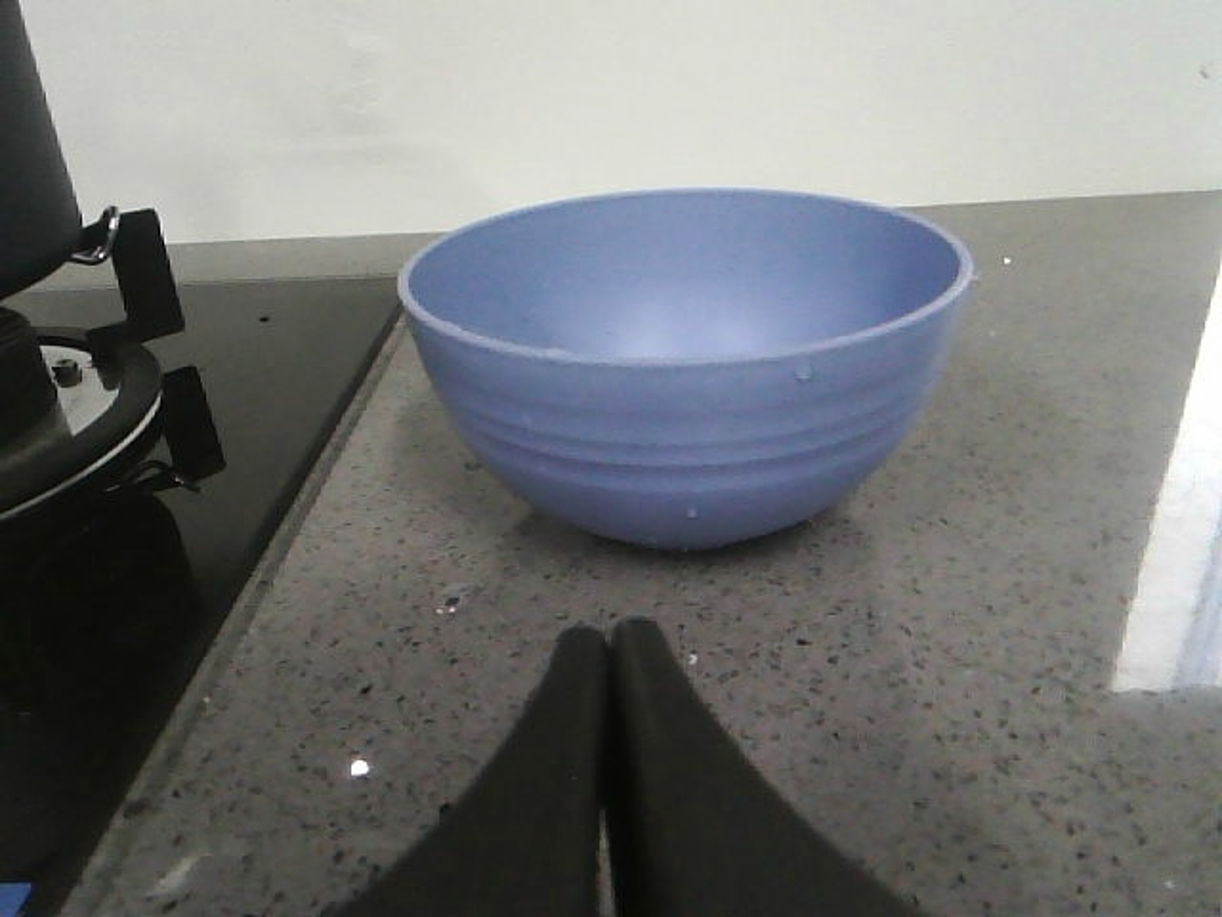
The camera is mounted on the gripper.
I'd like to know the width of the blue bowl at column 682, row 363. Give it in cm. Just the number. 12.0
The speckled grey countertop at column 955, row 648 and the pot at column 29, row 142: which of them is farther from the lens? pot
What's the depth of the blue bowl at column 682, row 363 in this frame, in cm? Just the number. 18.6
